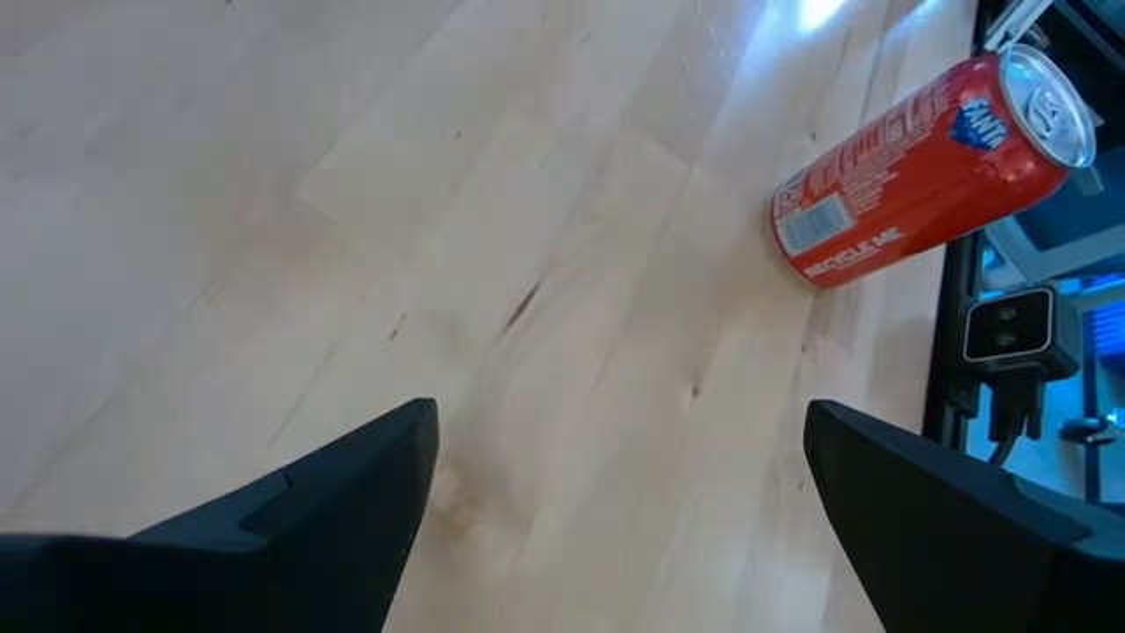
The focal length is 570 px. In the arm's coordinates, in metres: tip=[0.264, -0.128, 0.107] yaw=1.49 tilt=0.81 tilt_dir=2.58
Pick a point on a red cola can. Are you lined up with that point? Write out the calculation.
Red cola can: at (978, 143)
Going straight down, the gripper lands at: (458, 472)
Error right in the picture: about 0.157 m
Error up in the picture: about 0.116 m
Picture right, in the arm's axes = (cos(yaw), sin(yaw)) = (cos(1.49), sin(1.49)) = (0.081, 0.997)
Picture up, in the arm's axes = (-sin(yaw), cos(yaw)) = (-0.997, 0.081)
Move = error right * picture right + error up * picture up = 0.157 * (0.081, 0.997) + 0.116 * (-0.997, 0.081) = (-0.103, 0.166) m
Goal = tip + move = (0.264, -0.128) + (-0.103, 0.166) = (0.161, 0.038) m
Distance to move = sqrt((-0.103)^2 + 0.166^2) = 0.195 m
Lined up (within 0.02 m)? 0.195 >= 0.02, so no
